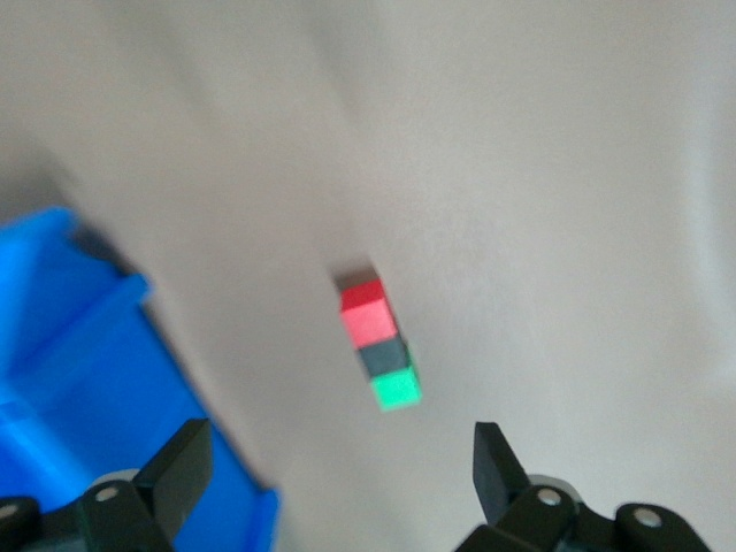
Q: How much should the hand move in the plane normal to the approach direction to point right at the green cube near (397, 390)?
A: It's 3.1 cm to the right and 4.3 cm down.
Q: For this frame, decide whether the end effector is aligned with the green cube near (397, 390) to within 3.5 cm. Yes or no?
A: no
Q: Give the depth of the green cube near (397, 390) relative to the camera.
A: Roughly 35.9 cm from the viewpoint.
